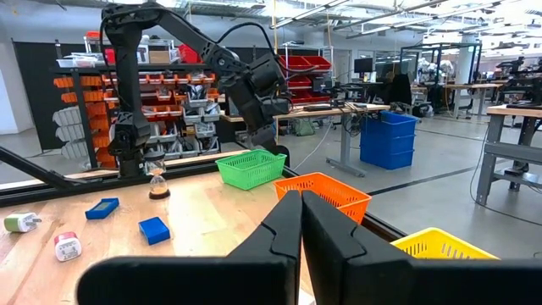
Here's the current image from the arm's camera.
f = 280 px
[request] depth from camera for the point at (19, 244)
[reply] Roughly 1.5 feet.
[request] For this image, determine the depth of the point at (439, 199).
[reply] Roughly 7.4 feet.
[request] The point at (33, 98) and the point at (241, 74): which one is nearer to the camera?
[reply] The point at (241, 74).
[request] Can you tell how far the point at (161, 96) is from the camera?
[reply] Roughly 7.2 feet.
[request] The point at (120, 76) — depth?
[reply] Roughly 2.0 feet.
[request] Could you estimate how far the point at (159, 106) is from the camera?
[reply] Roughly 7.2 feet.
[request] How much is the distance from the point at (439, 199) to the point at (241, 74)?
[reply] Roughly 7.4 feet.
